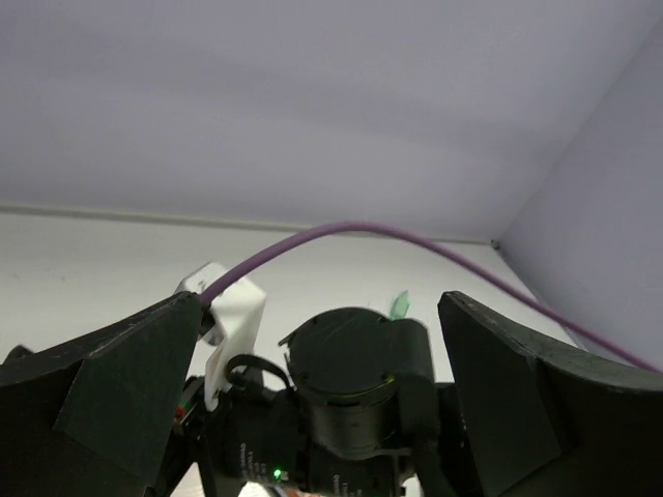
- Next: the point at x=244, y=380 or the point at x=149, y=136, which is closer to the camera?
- The point at x=244, y=380
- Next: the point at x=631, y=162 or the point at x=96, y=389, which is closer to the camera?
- The point at x=96, y=389
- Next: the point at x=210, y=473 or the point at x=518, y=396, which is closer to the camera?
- The point at x=518, y=396
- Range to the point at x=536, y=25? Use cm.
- Approx. 70.2 cm
